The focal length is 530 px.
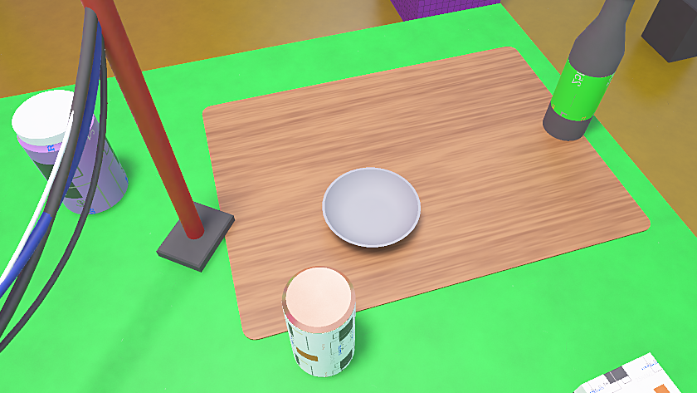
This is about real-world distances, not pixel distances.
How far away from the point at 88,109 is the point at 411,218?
0.380 m

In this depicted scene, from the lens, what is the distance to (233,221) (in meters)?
0.662

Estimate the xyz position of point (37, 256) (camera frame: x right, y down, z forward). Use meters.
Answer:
(-0.239, 0.046, 0.407)

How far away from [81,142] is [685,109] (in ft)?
7.176

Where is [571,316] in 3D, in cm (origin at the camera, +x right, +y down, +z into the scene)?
(24.9, 13.4, 59.2)

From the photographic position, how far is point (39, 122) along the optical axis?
0.576 meters

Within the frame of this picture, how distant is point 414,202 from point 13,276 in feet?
1.404

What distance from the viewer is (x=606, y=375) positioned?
0.523 meters

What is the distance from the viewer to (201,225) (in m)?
0.627

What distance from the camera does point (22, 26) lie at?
91.41 inches

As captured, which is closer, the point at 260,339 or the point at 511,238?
the point at 260,339

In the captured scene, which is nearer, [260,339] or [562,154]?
[260,339]

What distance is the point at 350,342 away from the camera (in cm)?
51.4

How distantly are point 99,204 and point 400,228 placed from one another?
1.235 ft

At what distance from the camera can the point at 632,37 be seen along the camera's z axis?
2260 mm

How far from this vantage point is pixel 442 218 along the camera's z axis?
0.669 meters

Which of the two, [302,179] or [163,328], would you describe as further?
[302,179]

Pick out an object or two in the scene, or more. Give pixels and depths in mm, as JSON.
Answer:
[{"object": "jar", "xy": [45, 142], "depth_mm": 569}, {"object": "can", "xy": [320, 320], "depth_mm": 457}, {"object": "bottle", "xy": [591, 66], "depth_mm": 648}, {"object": "bowl", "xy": [371, 207], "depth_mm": 675}]
